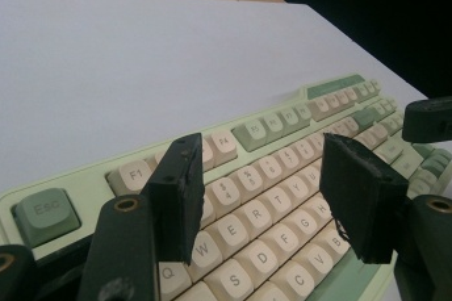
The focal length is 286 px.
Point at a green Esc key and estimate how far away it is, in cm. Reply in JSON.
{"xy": [44, 215], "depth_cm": 10.8}
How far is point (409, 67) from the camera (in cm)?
57.2
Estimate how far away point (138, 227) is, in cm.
6.4
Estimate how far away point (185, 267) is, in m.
0.123
